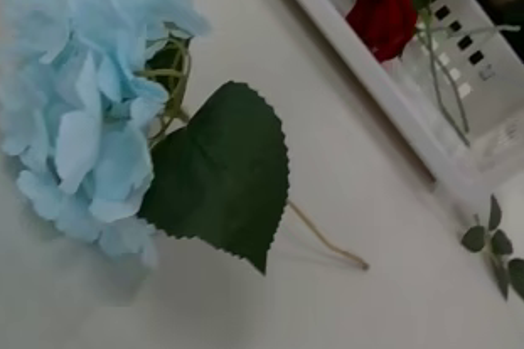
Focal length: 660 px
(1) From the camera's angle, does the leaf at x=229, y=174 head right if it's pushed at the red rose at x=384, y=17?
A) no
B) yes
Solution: B) yes
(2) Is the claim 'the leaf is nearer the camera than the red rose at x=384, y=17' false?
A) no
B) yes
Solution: A) no
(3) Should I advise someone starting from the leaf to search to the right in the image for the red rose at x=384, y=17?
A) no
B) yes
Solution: B) yes
